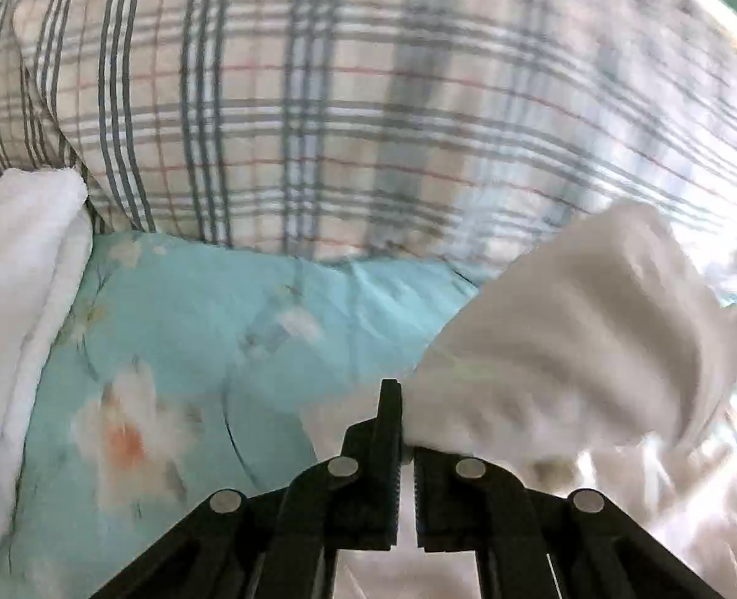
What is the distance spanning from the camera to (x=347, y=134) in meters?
0.259

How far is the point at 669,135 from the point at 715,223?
0.587 feet

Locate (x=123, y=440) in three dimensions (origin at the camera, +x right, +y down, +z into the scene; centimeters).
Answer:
(-16.3, 9.2, 20.2)

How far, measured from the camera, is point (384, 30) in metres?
0.206

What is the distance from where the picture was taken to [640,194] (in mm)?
294

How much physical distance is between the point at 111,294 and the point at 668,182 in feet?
1.750

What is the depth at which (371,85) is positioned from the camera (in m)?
0.232

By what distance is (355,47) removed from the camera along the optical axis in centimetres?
21.4

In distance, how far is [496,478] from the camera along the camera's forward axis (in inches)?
2.90

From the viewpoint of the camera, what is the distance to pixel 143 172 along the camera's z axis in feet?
0.841

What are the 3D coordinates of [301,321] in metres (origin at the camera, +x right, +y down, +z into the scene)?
(-0.052, 0.017, 0.293)

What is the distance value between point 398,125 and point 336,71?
60 mm

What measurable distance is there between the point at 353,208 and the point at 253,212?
84 mm

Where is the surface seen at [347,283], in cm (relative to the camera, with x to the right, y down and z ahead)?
(-1.7, -1.4, 31.8)

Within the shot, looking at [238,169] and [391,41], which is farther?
[238,169]

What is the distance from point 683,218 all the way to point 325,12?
41.6 centimetres

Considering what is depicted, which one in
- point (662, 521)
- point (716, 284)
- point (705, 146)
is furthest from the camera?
point (716, 284)

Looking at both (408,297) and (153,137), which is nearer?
(153,137)

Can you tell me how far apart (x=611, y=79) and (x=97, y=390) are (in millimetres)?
456

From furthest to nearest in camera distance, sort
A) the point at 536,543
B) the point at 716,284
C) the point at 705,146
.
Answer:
the point at 716,284, the point at 705,146, the point at 536,543

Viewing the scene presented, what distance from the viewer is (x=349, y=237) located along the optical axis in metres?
0.330

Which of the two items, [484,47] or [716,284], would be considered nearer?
[484,47]

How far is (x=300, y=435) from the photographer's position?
0.237 m
